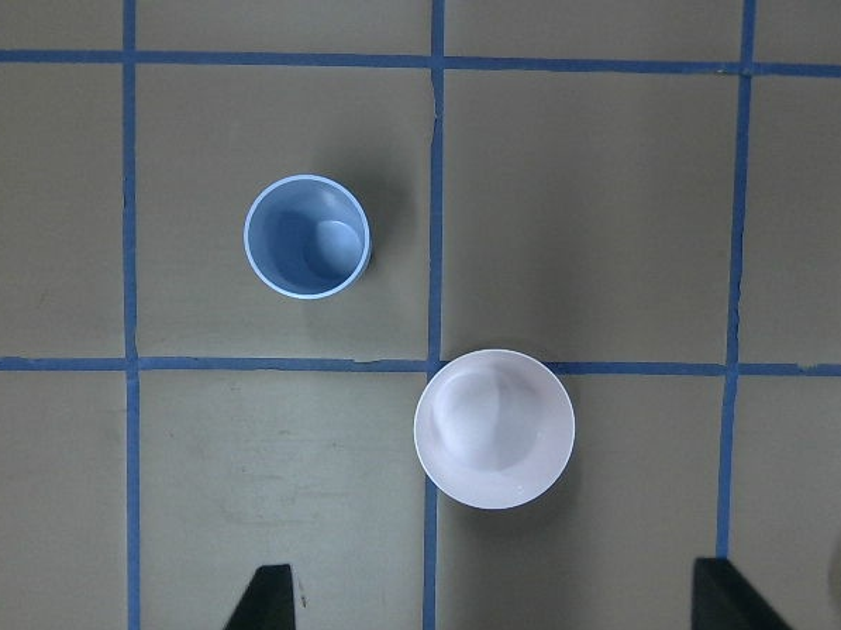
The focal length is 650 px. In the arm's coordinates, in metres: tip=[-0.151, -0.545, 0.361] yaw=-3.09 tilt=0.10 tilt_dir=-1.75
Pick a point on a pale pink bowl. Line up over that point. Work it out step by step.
Pale pink bowl: at (493, 430)
Going straight down, the gripper lands at: (446, 407)
Gap right in the picture: about 0.037 m
Gap up in the picture: about -0.020 m
Picture right, in the arm's axes = (cos(yaw), sin(yaw)) = (cos(-3.09), sin(-3.09)) = (-0.999, -0.052)
Picture up, in the arm's axes = (-sin(yaw), cos(yaw)) = (0.052, -0.999)
Move = gap right * picture right + gap up * picture up = 0.037 * (-0.999, -0.052) + (-0.020) * (0.052, -0.999) = (-0.038, 0.018) m
New position = tip + move = (-0.151, -0.545) + (-0.038, 0.018) = (-0.189, -0.527) m
Distance to move = sqrt((-0.038)^2 + 0.018^2) = 0.042 m
Lined up already (within 0.02 m)? 0.042 >= 0.02, so no
